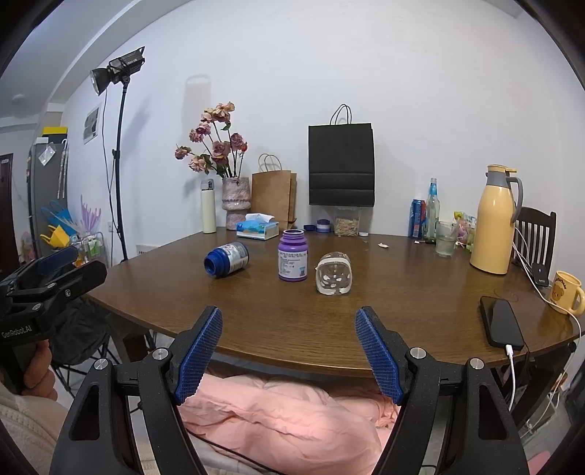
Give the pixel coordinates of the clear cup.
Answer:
(333, 273)

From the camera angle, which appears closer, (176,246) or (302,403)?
(302,403)

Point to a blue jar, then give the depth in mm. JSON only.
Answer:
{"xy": [227, 260], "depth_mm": 469}

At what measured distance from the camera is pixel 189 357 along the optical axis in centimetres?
7.2

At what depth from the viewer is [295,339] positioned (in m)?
0.279

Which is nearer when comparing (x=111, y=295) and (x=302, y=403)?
(x=302, y=403)

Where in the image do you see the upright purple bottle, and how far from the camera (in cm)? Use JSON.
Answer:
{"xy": [293, 256], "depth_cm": 44.6}

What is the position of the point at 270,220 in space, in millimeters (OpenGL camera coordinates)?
(-71, 106, -824)

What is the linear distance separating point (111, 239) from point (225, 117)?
1532mm

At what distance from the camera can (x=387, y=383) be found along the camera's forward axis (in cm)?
6.9

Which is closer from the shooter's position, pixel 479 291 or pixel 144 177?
pixel 479 291

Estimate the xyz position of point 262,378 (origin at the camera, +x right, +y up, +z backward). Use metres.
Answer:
(-0.042, -0.205, -0.310)

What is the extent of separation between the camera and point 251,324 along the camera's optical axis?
12.27 inches

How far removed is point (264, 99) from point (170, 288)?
0.942 meters

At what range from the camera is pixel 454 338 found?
239mm

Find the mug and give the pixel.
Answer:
[567,292]

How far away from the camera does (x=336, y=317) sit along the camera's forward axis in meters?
0.328

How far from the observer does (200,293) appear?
40.1cm

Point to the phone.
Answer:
(501, 322)

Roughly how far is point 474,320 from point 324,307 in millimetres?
270

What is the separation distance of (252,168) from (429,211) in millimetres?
822

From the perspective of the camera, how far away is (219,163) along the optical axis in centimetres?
92.9
